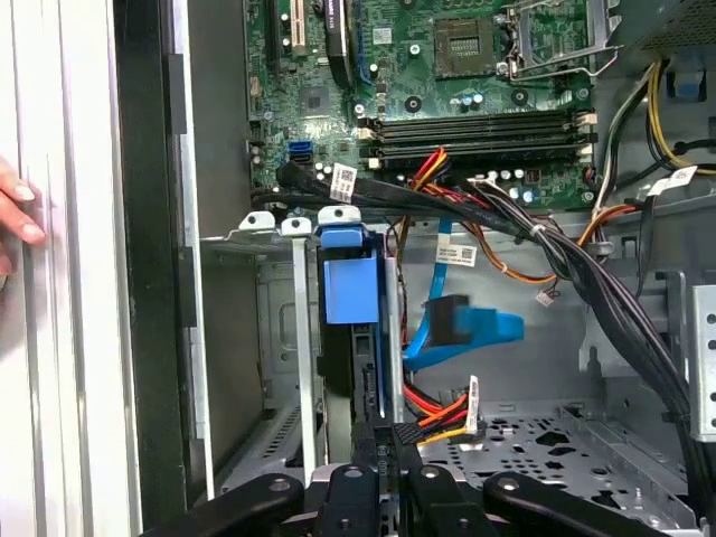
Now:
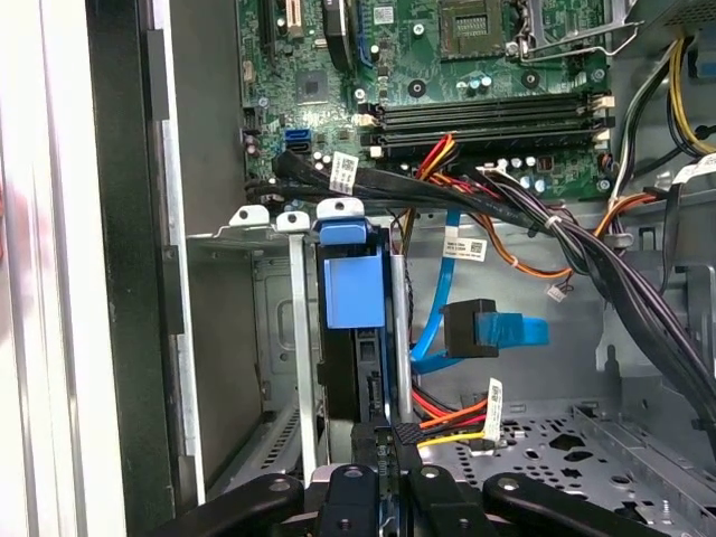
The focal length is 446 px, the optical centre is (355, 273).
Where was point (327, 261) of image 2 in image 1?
[326, 262]
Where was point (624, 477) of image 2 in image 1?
[603, 469]
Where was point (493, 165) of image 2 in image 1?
[484, 176]
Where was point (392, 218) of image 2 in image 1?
[387, 225]
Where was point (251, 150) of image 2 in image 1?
[256, 160]
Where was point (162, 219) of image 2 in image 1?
[179, 223]
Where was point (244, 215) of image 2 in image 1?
[252, 220]
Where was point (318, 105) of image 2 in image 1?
[320, 119]
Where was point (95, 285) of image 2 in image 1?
[105, 287]
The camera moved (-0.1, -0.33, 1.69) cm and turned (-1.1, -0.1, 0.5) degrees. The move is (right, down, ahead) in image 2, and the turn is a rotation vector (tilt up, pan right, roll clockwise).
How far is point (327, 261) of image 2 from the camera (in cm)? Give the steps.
Same point in image 1: (326, 262)
Lens distortion: small
Without the rotation = (326, 262) rotated by (1.1, 0.1, -0.5) degrees = (327, 254)
Disparity in y = 254 − 261 = -7 px, too small to triangulate
Depth ≈ 16.5 cm
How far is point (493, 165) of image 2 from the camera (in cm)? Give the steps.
Same point in image 1: (484, 176)
Lens distortion: small
Without the rotation = (484, 176) rotated by (1.1, 0.1, -0.5) degrees = (485, 166)
Disparity in x = 485 − 493 = -8 px, too small to triangulate
Depth ≈ 28.0 cm
